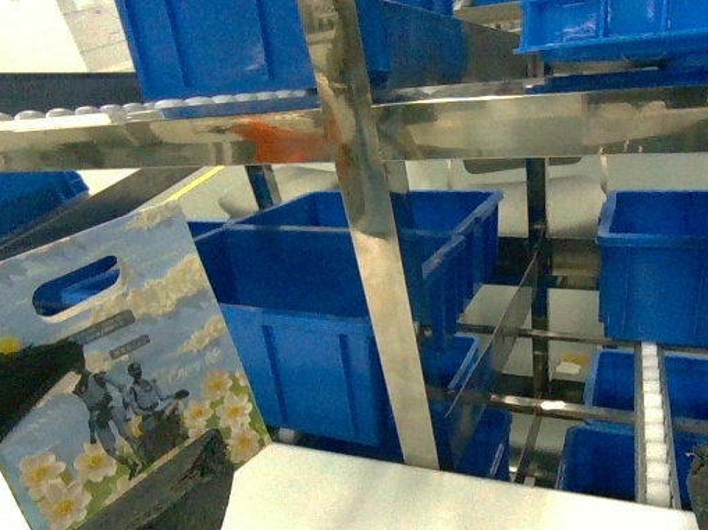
To set a sponge in the same half of the image as the deep blue bin at [703, 20], should the robot put it in the left or right half?
Answer: right
Pushing the flower gift bag at [159, 380] rightward: does that bring it nearer the image centre?
Answer: yes
